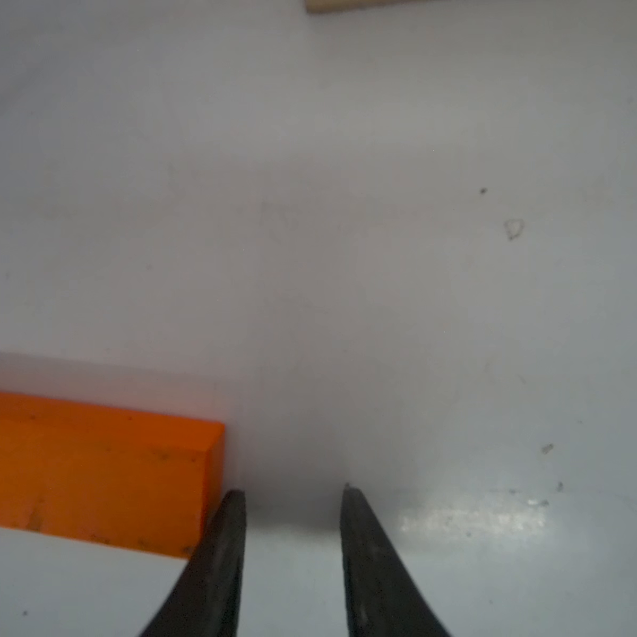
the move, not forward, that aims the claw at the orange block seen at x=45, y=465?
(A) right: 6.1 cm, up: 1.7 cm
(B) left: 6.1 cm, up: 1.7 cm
(B) left: 6.1 cm, up: 1.7 cm

